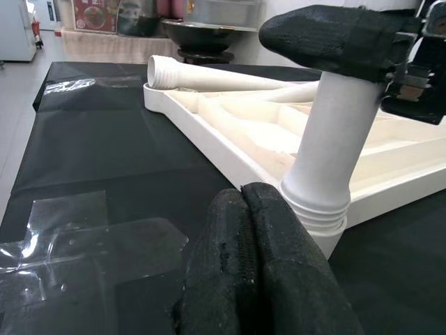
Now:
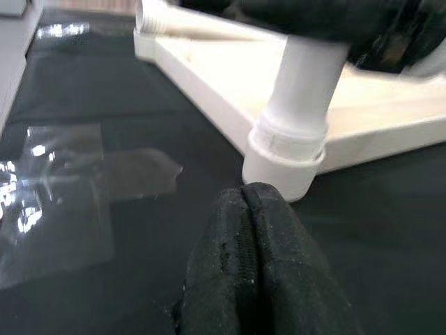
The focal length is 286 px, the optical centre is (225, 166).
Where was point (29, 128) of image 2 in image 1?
[34, 202]
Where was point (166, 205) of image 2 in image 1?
[174, 285]
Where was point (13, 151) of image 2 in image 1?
[17, 229]
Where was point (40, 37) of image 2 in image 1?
[47, 94]
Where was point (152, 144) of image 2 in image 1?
[157, 211]
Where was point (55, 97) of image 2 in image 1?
[60, 161]
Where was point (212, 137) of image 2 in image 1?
hidden
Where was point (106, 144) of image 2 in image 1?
[111, 214]
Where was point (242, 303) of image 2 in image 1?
on the gripper
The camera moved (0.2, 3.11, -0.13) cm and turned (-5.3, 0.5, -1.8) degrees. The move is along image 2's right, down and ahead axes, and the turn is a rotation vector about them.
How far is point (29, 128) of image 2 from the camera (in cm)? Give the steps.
Match in image 1: (34, 202)
Lens distortion: small
Corrected for the turn = (34, 202) rotated by (5.3, -0.5, 1.8) degrees = (31, 169)
Parallax in y = 169 - 128 = 41 px
Pixels from centre = 169 - 166 = 3 px
Depth = (focal length · move down - pixels from centre · move ahead) / parallax = (286 · 3.11 - 3 · (-0.13)) / 41 = (889.46 - (-0.39)) / 41 = 889.85 / 41 = 21.7 cm
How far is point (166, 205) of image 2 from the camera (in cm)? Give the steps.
Match in image 1: (174, 285)
Lens distortion: small
Corrected for the turn = (174, 285) rotated by (5.3, -0.5, 1.8) degrees = (170, 254)
Parallax in y = 254 - 205 = 49 px
Pixels from centre = 254 - 166 = 88 px
Depth = (focal length · move down - pixels from centre · move ahead) / parallax = (286 · 3.11 - 88 · (-0.13)) / 49 = (889.46 - (-11.44)) / 49 = 900.9 / 49 = 18.4 cm
